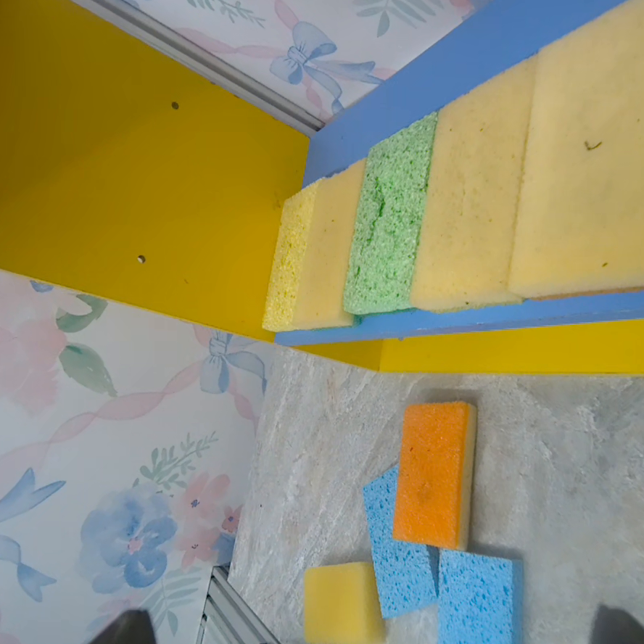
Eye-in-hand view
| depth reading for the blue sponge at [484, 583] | 38.4 centimetres. |
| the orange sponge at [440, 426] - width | 6.9 centimetres. |
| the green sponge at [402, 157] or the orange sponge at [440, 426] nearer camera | The green sponge. |
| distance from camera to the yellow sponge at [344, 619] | 48.7 centimetres. |
